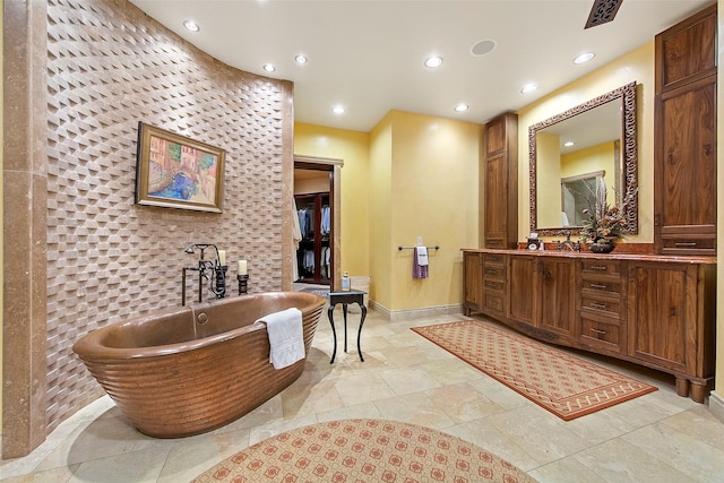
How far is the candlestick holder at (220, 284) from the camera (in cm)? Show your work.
Edge pixels: (221, 265), (219, 299)
Actual span ≈ 32.1 cm
Span in pixels = sqrt((221 - 219)^2 + (299 - 265)^2) = 34 px
Focal length ≈ 270 px
Depth = focal length * actual span / span in pixels = 270 * 32.1 / 34 = 254.9 cm
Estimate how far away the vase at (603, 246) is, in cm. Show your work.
Edge pixels: (589, 246), (615, 246)
Actual span ≈ 25.9 cm
Span in pixels = 615 - 589 = 26 px
Depth = focal length * actual span / span in pixels = 270 * 25.9 / 26 = 269.0 cm
